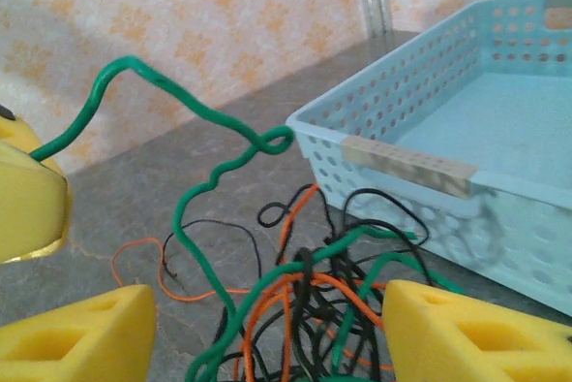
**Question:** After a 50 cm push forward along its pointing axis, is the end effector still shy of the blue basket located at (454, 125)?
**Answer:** No.

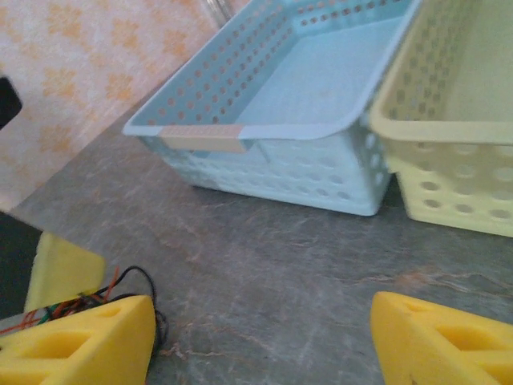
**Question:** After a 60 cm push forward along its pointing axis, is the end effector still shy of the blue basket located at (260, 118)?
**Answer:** No.

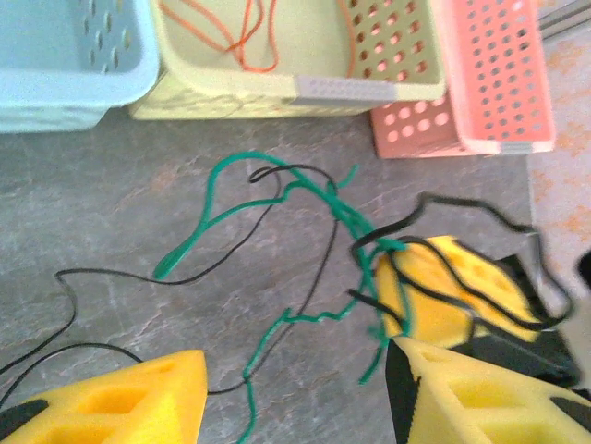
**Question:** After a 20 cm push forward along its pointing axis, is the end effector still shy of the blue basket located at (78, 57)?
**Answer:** No.

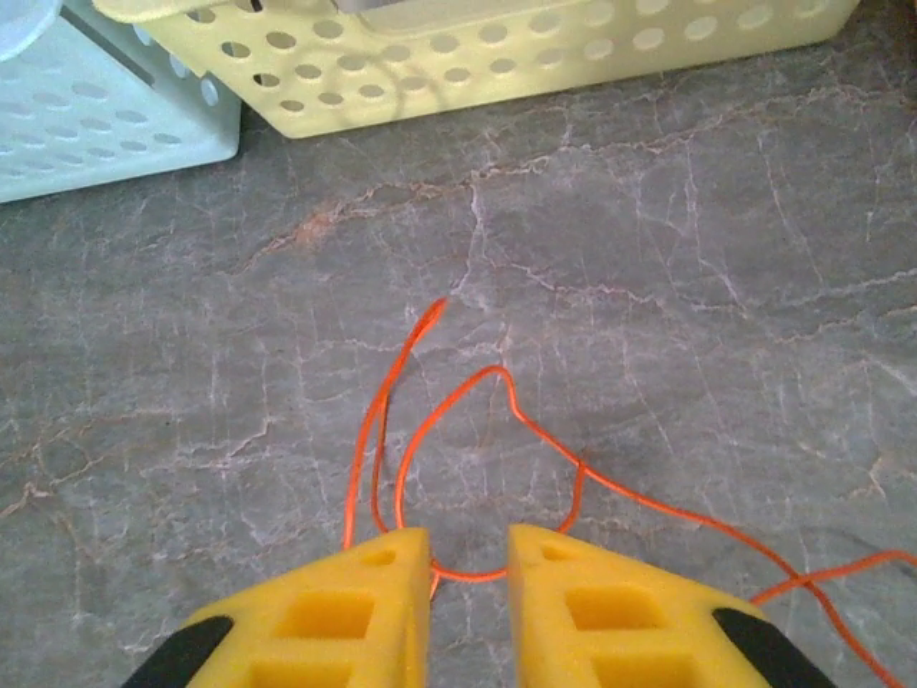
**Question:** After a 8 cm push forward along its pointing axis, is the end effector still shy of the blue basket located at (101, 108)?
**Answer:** Yes.

